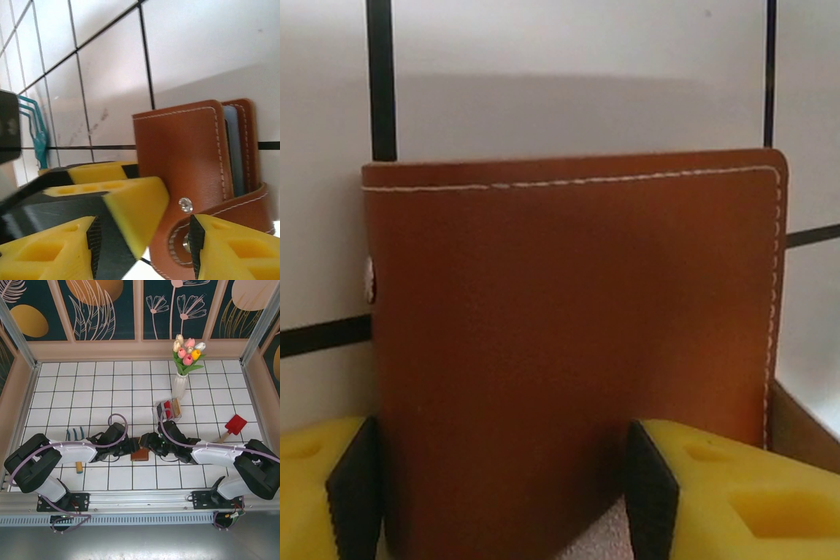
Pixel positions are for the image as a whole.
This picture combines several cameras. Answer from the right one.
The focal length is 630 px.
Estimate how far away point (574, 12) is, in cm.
11.1
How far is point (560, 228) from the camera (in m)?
0.086
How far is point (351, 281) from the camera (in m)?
0.091
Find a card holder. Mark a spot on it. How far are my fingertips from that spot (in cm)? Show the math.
Where the fingertips would meet: pixel (504, 447), depth ~ 9.4 cm
Card holder: pixel (577, 312), depth ~ 9.0 cm
Ahead = object depth - fingertip depth = 9.0 - 9.4 = -0.4 cm
Right of the fingertips ~ 1.0 cm
Down from the fingertips ~ -2.1 cm
Distance = sqrt(ahead**2 + right**2 + down**2) = sqrt((-0.4)**2 + 1.0**2 + (-2.1)**2) = 2.4 cm
